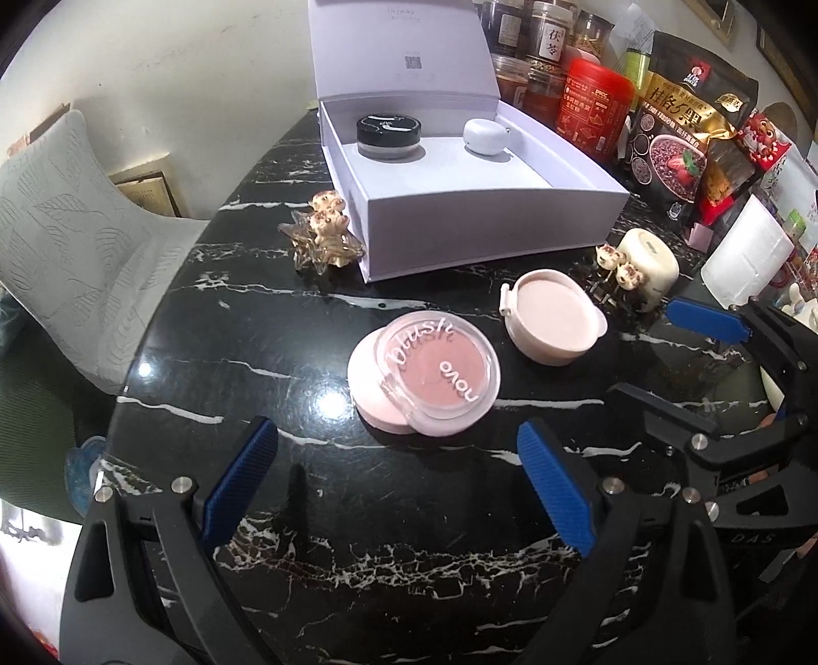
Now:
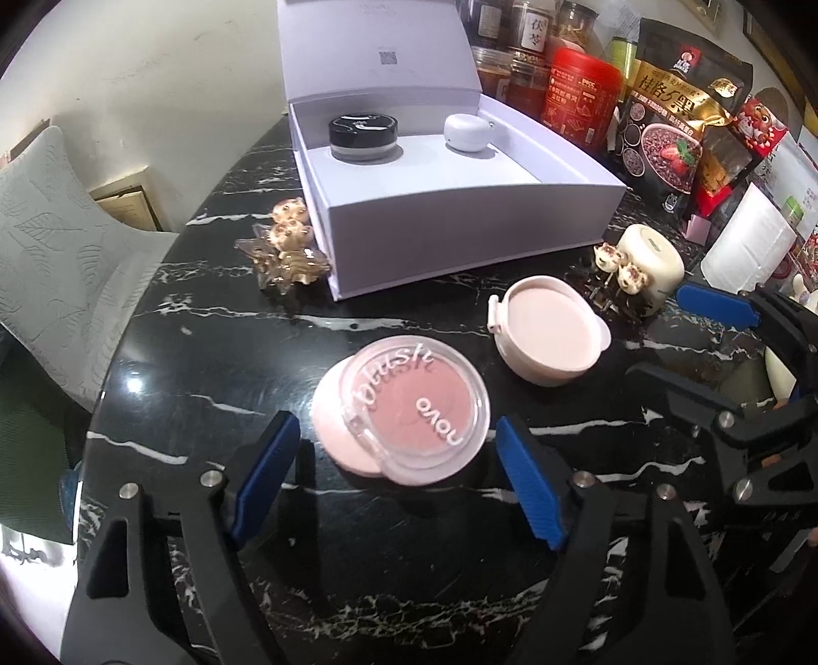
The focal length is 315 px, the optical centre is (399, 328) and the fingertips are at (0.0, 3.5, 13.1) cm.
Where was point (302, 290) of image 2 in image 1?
[334, 273]
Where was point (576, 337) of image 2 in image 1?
[576, 324]
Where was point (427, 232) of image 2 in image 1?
[450, 226]
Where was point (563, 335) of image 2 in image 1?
[565, 322]
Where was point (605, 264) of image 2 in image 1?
[605, 262]
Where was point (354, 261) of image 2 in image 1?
[384, 249]
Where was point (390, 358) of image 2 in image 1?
[418, 328]
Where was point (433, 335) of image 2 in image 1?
[453, 314]
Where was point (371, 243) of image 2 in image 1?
[401, 233]
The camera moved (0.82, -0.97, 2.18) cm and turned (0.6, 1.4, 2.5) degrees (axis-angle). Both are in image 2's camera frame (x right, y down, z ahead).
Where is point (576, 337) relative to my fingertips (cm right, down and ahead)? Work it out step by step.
Same point in image 1: (576, 324)
Lens distortion: too large to triangulate
Estimated depth: about 13.9 cm
Right of the camera: about 8.8 cm
Down from the camera: about 0.5 cm
From the fingertips = (right, down, depth) - fingertips = (8.8, 0.5, 13.9) - (0.0, 3.5, 13.1) = (8.8, -3.0, 0.8) cm
Between the fingers? no
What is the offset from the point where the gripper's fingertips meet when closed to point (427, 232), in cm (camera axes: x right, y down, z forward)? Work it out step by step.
Same point in image 1: (450, 226)
Lens distortion: too large to triangulate
Estimated depth: about 15.3 cm
Right of the camera = (x - centre x) * depth / focal length = (427 - 399) * 15.3 / 315 = 1.4 cm
Down from the camera = (y - centre y) * depth / focal length = (232 - 328) * 15.3 / 315 = -4.7 cm
From the fingertips = (right, down, depth) - fingertips = (1.4, -4.7, 15.3) - (0.0, 3.5, 13.1) = (1.4, -8.2, 2.2) cm
Between the fingers? no
